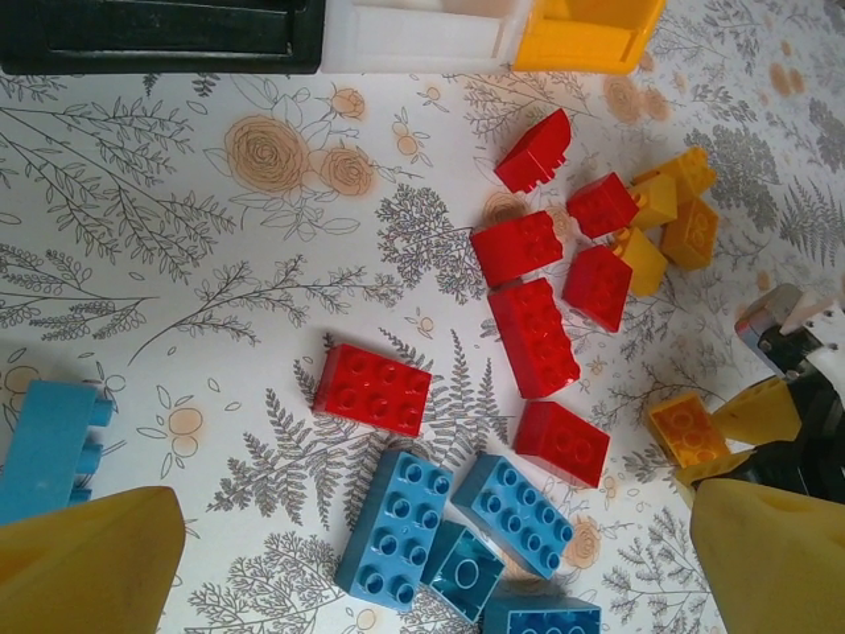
In the gripper frame, the vertical correction needed to align with the blue brick at (x=379, y=571) is 0.12 m down.
To be level with the light blue lego at (x=48, y=452), the gripper must still advance 0.06 m.
The TCP must translate sideways to align with the red lego at (x=367, y=388), by 0.03 m to the left.
The left-right offset of the light blue lego at (x=48, y=452) with respect to the end effector is 0.12 m to the left.
Along where the gripper points, the separation between its tips and the blue brick at (x=379, y=571) is 0.08 m.
The TCP must translate sideways to align with the blue brick at (x=379, y=571), by 0.02 m to the left.
